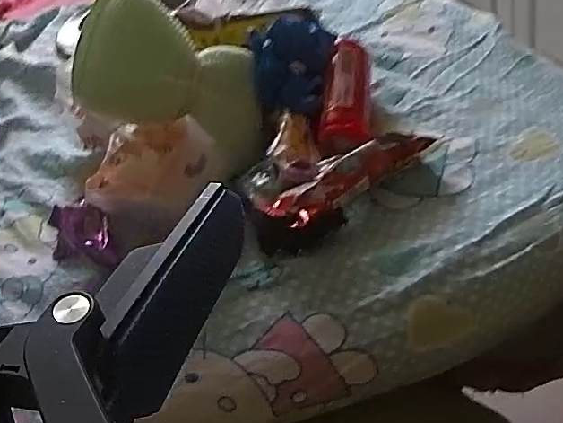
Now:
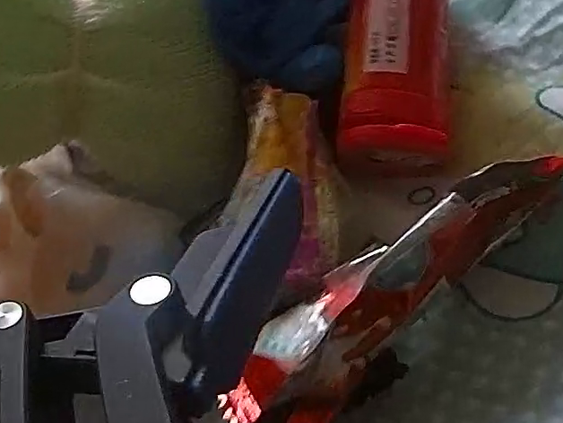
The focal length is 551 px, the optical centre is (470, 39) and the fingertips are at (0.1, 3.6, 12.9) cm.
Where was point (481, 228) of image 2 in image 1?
[386, 159]
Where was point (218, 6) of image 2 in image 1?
[259, 75]
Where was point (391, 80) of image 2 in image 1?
[345, 109]
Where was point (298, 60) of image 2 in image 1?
[299, 102]
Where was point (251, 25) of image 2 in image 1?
[275, 86]
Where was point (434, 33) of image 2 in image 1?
[365, 95]
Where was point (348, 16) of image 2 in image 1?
[323, 87]
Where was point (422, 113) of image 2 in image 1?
[358, 124]
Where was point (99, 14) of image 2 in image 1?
[207, 62]
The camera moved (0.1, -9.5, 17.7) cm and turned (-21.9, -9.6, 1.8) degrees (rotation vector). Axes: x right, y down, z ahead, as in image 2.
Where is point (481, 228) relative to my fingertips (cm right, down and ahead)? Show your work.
Match in image 1: (386, 159)
Lens distortion: small
With the camera's turn undone = (386, 159) rotated by (21.9, 9.6, -1.8) degrees = (481, -54)
Parallax in y = -54 - 228 = -282 px
Pixels from centre = -54 - 39 = -93 px
Depth = (focal length * move down - pixels from centre * move ahead) / parallax = (551 * (-9.5) - (-93) * 17.7) / (-282) = (-5234.5 - (-1646.1)) / (-282) = -3588.4 / (-282) = 12.7 cm
Right of the camera ~ 0.3 cm
Down from the camera ~ 4.5 cm
From the fingertips = (right, down, depth) - fingertips = (0.3, 4.5, 12.7) - (0.1, 3.6, 12.9) = (0.2, 0.9, -0.2) cm
Between the fingers? yes
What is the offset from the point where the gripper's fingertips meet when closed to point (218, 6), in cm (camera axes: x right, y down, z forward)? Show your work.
Match in image 1: (259, 75)
Lens distortion: significant, but it mostly cancels in the depth
With the camera's turn undone = (259, 75) rotated by (21.9, 9.6, -1.8) degrees = (351, -133)
Parallax in y = -133 - 6 = -139 px
Pixels from centre = -133 - 39 = -172 px
Depth = (focal length * move down - pixels from centre * move ahead) / parallax = (551 * (-9.5) - (-172) * 17.7) / (-139) = (-5234.5 - (-3044.4)) / (-139) = -2190.1 / (-139) = 15.8 cm
Right of the camera ~ -7.8 cm
Down from the camera ~ -1.0 cm
From the fingertips = (right, down, depth) - fingertips = (-7.8, -1.0, 15.8) - (0.1, 3.6, 12.9) = (-7.9, -4.6, 2.9) cm
Between the fingers? no
